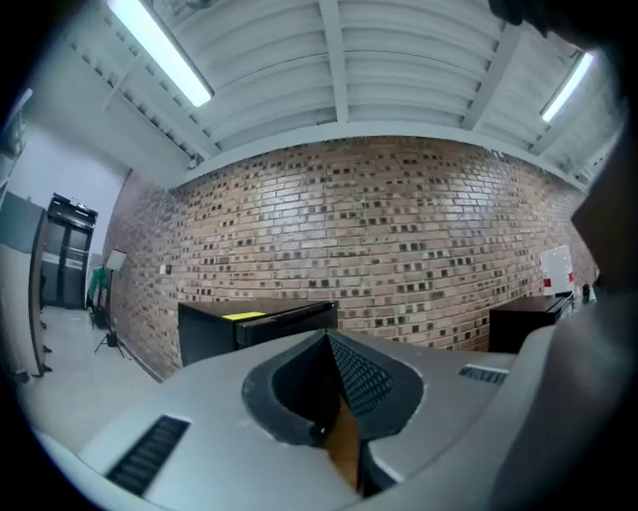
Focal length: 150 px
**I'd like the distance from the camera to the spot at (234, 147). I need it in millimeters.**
Depth: 1536 mm.

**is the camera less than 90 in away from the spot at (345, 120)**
yes

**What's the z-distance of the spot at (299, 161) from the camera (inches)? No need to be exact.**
The spot at (299, 161) sits about 45 in away.

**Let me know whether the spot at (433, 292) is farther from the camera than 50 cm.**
yes

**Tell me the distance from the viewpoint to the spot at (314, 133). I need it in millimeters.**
Somewhere near 1195 mm.

